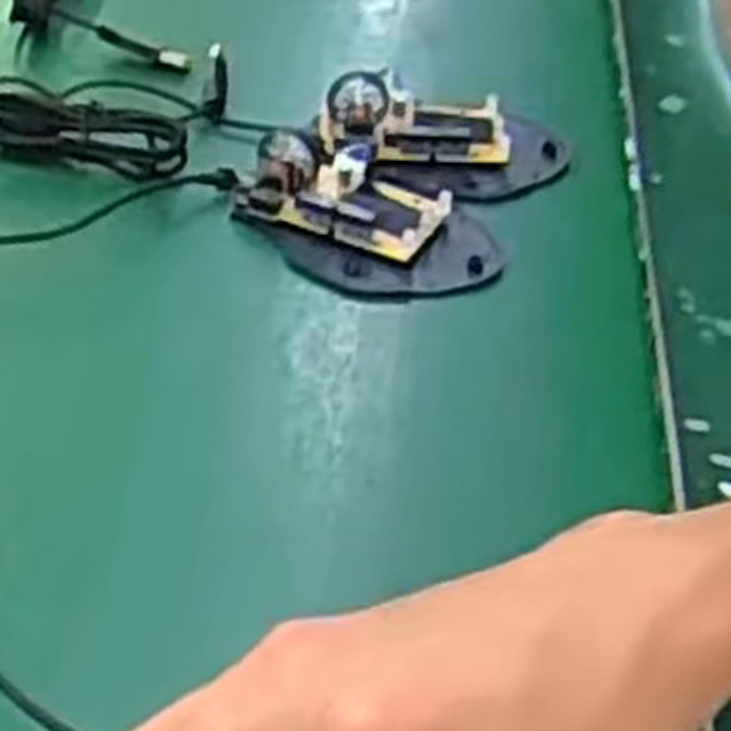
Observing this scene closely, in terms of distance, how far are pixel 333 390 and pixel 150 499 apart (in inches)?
3.00

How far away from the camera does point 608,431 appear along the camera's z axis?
0.545m

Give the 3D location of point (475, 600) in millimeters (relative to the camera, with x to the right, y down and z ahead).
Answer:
(23, 50, 314)

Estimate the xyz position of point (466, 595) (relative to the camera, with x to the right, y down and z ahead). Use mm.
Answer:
(21, 50, 319)

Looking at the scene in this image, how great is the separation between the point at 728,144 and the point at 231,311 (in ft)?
0.790

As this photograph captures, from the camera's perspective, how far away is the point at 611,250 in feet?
1.929

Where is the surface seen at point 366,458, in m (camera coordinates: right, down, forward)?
(0.000, 0.034, 0.527)

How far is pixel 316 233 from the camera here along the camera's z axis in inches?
22.26

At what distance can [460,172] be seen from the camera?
0.606 meters

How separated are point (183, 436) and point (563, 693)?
247 mm

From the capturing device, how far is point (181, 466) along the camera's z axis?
1.694 feet

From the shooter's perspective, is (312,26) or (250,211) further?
(312,26)

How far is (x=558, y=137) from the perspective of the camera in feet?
2.087

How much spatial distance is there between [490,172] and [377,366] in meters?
0.123

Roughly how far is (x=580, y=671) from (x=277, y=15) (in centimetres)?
48.0

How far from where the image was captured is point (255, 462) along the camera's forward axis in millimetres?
521

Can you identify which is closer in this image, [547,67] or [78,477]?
[78,477]

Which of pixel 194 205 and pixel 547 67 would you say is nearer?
pixel 194 205

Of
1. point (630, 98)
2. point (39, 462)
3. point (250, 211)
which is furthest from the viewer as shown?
point (630, 98)

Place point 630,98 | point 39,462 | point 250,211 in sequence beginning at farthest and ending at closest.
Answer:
point 630,98 > point 250,211 > point 39,462

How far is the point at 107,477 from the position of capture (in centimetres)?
51.1

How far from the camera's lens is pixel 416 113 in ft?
2.046

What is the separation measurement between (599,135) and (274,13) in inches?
6.90
